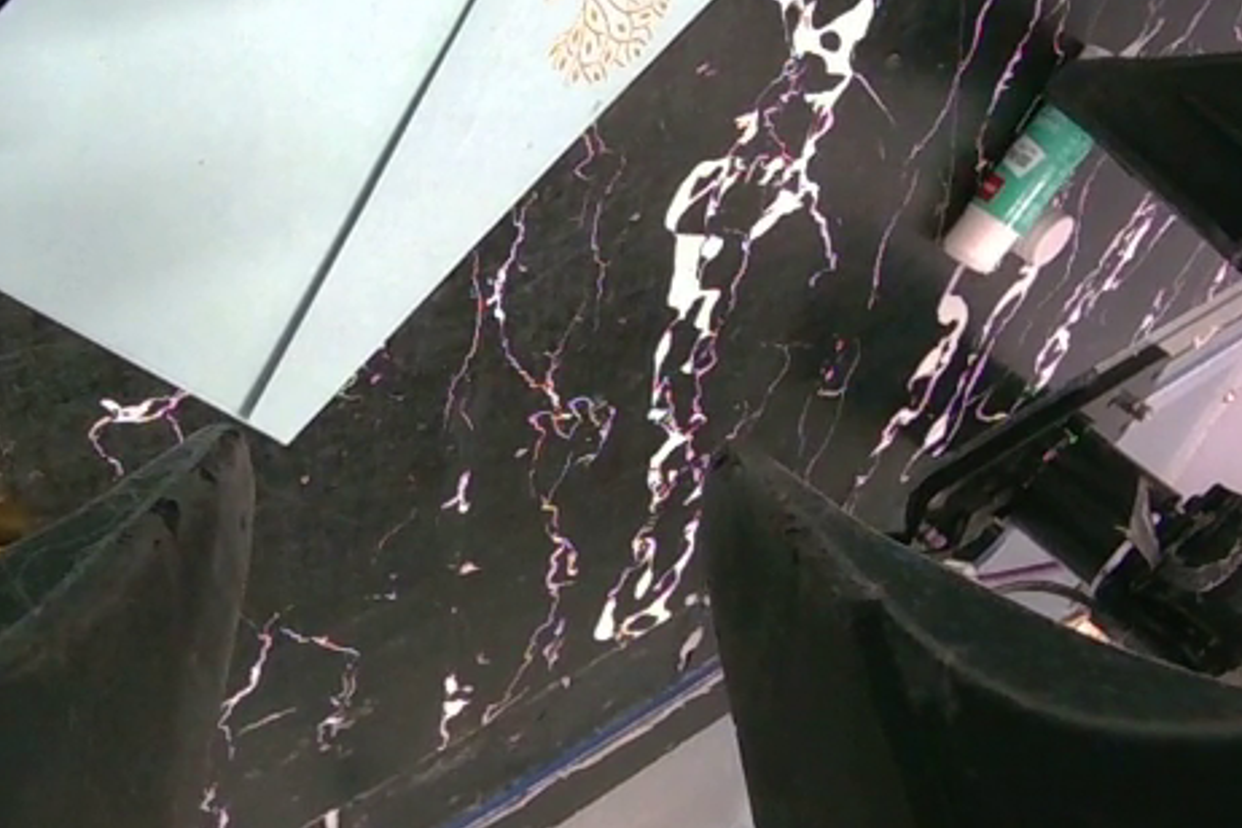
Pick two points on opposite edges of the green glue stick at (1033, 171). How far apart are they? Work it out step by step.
Physical span ≈ 5.5 cm
Endpoints: (965, 264), (1071, 121)
Apparent span = √((1071 − 965)² + (264 − 121)²) = 178 px
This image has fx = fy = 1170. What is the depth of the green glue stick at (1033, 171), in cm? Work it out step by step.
Distance = focal length × physical span / apparent span = 1170 × 5.5 / 178 = 36.2 cm
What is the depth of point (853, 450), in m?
0.45
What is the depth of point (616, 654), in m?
0.43
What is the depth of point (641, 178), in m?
0.27
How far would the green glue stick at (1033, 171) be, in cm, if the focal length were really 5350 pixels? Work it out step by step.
Distance = focal length × physical span / apparent span = 5350 × 5.5 / 178 = 165.3 cm
